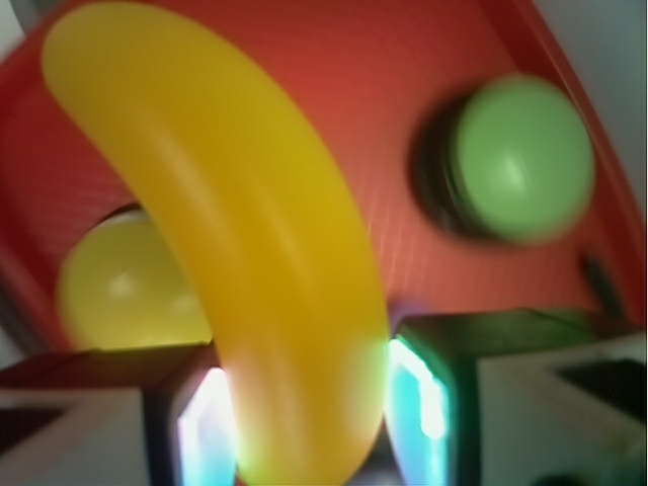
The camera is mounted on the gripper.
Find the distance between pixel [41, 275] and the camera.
It's 15.6 cm away.
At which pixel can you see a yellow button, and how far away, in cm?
[123, 289], 13.2 cm
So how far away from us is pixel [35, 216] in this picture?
Pixel [35, 216] sits about 16.1 cm away.
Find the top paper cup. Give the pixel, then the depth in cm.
This photo doesn't show any top paper cup.
